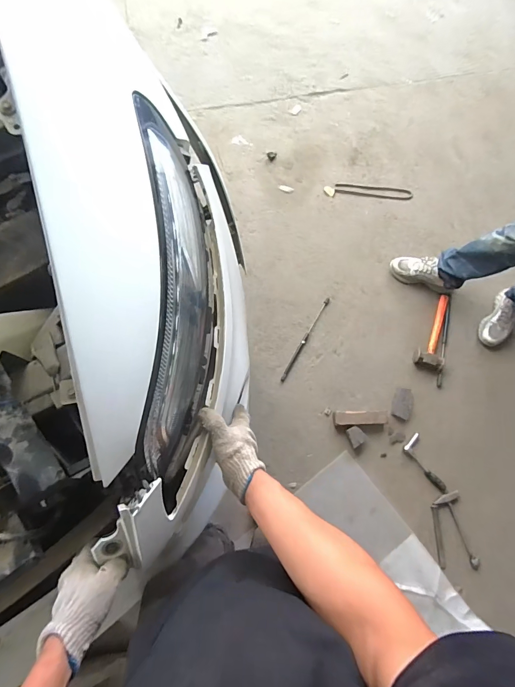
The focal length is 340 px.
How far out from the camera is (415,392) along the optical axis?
136.3 cm

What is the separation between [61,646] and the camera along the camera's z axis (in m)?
0.38

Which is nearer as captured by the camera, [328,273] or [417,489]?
[417,489]

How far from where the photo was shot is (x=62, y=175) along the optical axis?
16.27 inches

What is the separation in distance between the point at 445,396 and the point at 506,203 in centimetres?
107.2

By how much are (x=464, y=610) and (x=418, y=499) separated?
37.0 centimetres

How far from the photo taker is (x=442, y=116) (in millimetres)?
1761

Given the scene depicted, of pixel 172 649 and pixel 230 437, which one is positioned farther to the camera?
pixel 230 437

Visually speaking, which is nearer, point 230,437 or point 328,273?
point 230,437

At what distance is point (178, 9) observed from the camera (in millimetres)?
1838

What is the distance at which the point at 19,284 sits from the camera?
1.770 feet

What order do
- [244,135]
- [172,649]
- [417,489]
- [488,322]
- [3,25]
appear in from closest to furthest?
1. [172,649]
2. [3,25]
3. [417,489]
4. [488,322]
5. [244,135]

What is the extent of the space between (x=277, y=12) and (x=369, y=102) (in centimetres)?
67.5

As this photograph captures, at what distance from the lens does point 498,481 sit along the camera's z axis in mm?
1204

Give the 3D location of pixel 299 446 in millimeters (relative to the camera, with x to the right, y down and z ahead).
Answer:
(158, 388, 1289)

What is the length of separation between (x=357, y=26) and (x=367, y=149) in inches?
31.29

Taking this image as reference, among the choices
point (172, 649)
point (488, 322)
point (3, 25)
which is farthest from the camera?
point (488, 322)

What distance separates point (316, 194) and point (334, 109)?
0.49m

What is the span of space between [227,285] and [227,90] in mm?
1606

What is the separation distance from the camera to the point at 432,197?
5.142 feet

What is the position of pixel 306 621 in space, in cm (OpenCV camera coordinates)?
(5.0, 28.2, 34.4)

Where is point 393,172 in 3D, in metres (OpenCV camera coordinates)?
(0.634, -0.794, 1.631)

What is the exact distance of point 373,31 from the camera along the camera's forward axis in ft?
6.05
